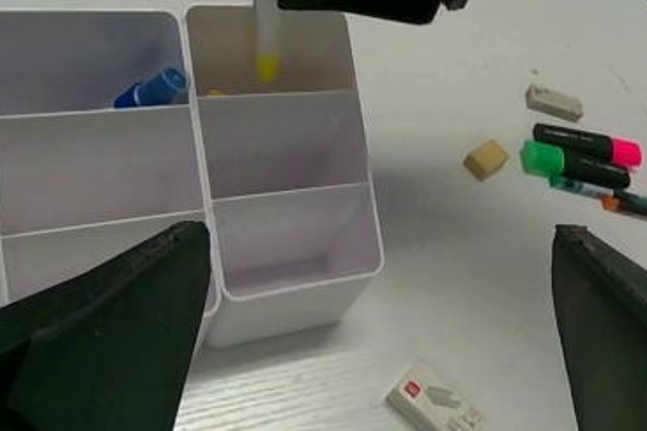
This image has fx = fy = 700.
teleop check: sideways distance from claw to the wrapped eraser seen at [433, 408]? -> For the wrapped eraser seen at [433, 408]: 2.4 centimetres right.
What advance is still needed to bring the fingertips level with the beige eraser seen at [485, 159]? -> Roughly 27.6 centimetres.
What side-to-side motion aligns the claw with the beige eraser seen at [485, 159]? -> 7.1 centimetres right.
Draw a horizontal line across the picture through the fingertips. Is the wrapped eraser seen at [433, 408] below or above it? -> The wrapped eraser seen at [433, 408] appears below the fingertips in the picture.
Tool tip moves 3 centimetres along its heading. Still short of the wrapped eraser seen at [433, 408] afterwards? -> yes
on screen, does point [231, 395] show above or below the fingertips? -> In the camera image, point [231, 395] is below the fingertips.
